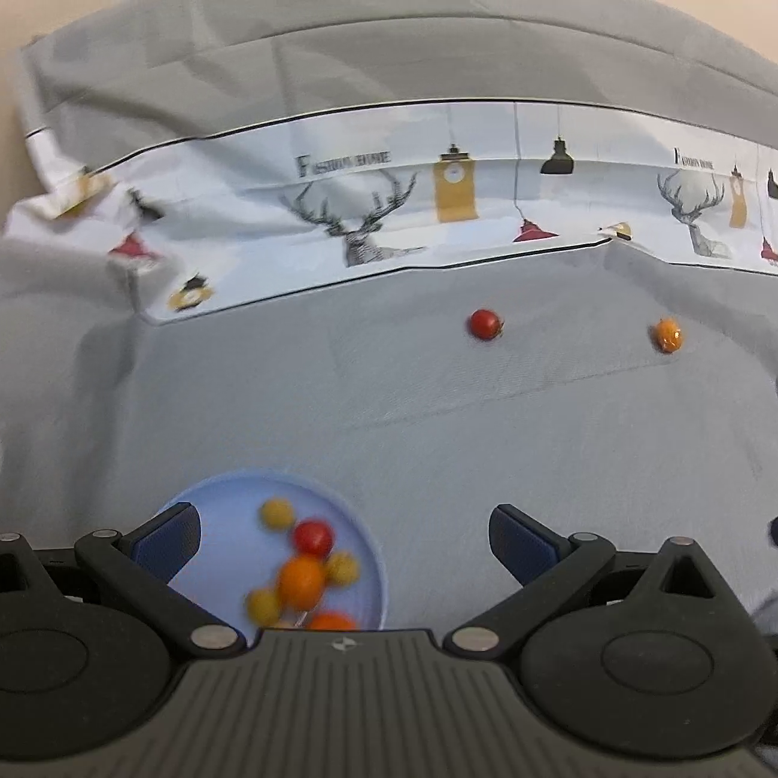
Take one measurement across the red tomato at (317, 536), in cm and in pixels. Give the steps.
Actual span ≈ 3.1 cm
Edges: (293, 531), (334, 541)
Span in the image = √((334 − 293)² + (541 − 531)²) = 42 px
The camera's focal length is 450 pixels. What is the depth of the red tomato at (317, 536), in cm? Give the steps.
Depth = focal length × actual span ÷ span in the image = 450 × 3.1 ÷ 42 = 33.2 cm
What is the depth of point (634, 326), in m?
0.45
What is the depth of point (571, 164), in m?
0.53
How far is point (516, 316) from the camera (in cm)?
47.3
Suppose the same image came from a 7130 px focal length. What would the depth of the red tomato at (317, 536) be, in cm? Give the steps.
Depth = focal length × actual span ÷ span in the image = 7130 × 3.1 ÷ 42 = 526.3 cm
